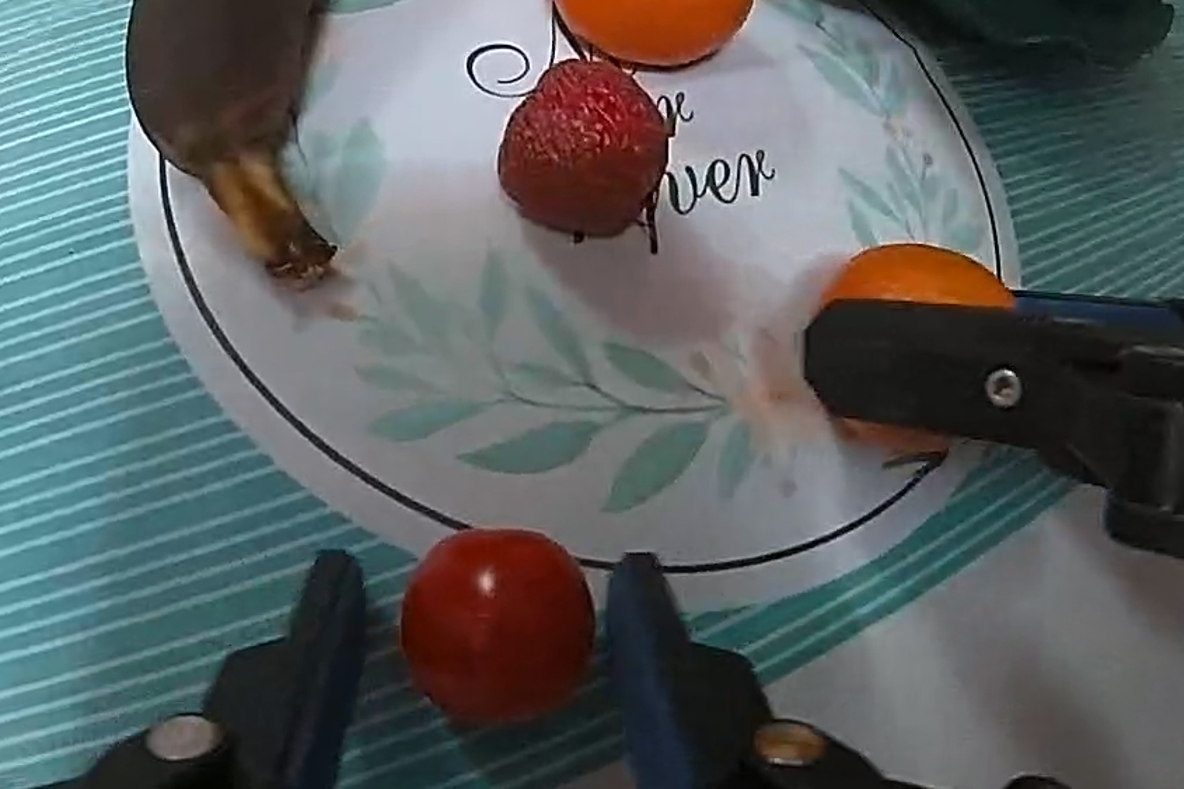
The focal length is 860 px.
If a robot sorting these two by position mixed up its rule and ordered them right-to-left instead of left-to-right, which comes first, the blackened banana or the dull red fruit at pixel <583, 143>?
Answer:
The dull red fruit.
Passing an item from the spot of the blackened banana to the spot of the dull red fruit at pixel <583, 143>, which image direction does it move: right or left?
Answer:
Right.
